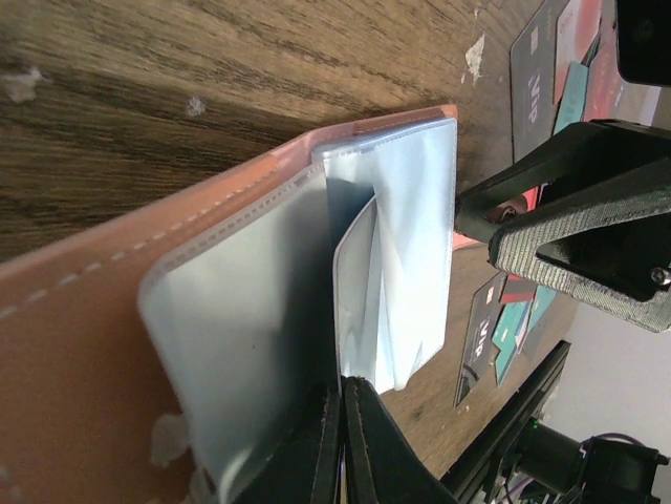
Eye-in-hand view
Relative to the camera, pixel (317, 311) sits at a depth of 10.2 cm.
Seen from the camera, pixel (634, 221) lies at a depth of 15.3 cm.
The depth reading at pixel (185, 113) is 7.5 cm.
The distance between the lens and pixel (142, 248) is 6.9 cm.
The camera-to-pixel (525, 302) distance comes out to 33.8 cm.
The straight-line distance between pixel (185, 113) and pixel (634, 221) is 16.1 cm.
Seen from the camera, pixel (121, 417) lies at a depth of 7.1 cm.
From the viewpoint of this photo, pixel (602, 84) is 32.6 cm away.
